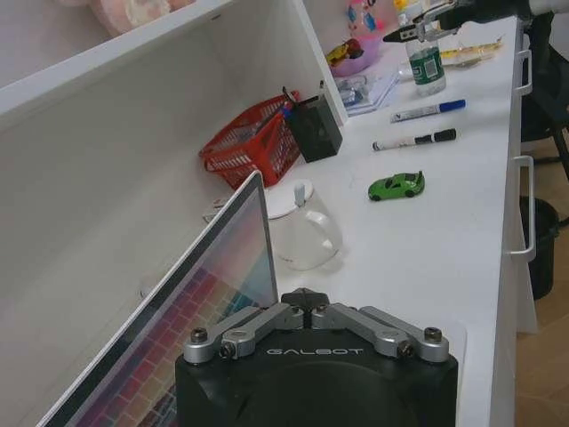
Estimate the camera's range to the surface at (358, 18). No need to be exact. 137 centimeters
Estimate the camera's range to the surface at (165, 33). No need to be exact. 46 centimeters
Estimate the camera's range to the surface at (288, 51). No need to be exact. 75 centimeters
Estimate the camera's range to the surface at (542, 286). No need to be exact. 101 centimeters
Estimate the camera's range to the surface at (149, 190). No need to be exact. 68 centimeters
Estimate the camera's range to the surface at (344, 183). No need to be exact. 60 centimeters
